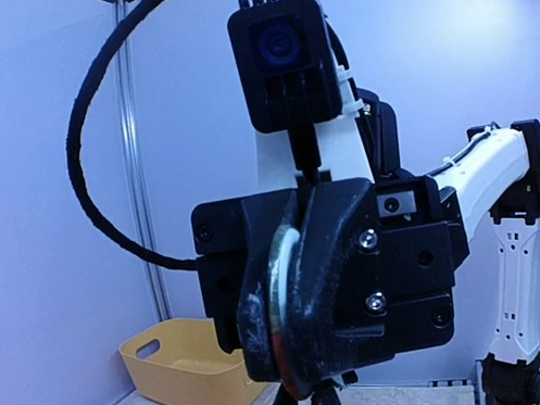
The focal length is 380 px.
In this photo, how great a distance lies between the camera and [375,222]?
0.12m

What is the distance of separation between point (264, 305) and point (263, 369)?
0.040 feet

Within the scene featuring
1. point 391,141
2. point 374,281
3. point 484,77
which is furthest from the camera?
point 484,77

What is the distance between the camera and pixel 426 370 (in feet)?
2.28

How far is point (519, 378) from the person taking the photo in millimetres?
386

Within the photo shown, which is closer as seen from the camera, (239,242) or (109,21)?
(239,242)

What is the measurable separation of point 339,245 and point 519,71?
65.8cm

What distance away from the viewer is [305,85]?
133 millimetres

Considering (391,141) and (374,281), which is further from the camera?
(391,141)

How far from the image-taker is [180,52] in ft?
2.67

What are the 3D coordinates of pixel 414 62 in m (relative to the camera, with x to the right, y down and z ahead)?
(0.254, -0.251, 0.619)

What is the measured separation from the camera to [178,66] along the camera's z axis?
82.2 cm

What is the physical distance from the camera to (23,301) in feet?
1.94

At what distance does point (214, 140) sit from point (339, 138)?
67.8 cm

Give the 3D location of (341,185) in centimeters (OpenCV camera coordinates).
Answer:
(2.3, -0.6, 12.4)

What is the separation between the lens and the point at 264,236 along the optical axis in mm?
97

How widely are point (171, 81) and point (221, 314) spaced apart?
78.5 cm

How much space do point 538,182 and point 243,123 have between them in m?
0.56

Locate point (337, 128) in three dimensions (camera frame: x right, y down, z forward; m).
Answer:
(0.028, -0.031, 0.157)

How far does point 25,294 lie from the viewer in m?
0.60

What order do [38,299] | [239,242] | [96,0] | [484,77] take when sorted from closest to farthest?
[239,242] → [484,77] → [38,299] → [96,0]

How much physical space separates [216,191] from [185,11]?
1.388 feet

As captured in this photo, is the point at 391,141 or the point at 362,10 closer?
the point at 391,141
